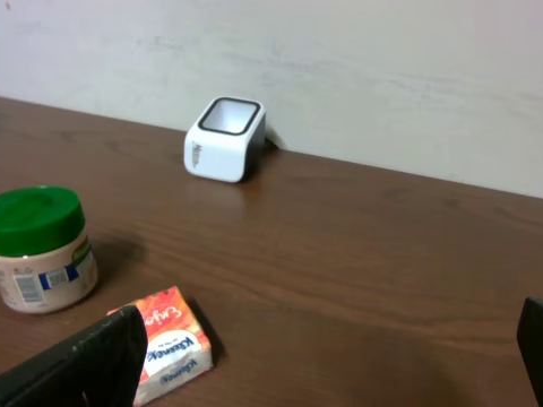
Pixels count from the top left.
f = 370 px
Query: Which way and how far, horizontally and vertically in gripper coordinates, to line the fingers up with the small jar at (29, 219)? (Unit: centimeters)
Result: 21.2 centimeters to the left; 4.7 centimeters down
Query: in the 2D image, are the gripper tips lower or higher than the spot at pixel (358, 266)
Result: Lower
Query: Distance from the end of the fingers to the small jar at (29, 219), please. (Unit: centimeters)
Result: About 26.7 centimeters
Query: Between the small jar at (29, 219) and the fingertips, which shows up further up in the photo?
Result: The small jar at (29, 219)
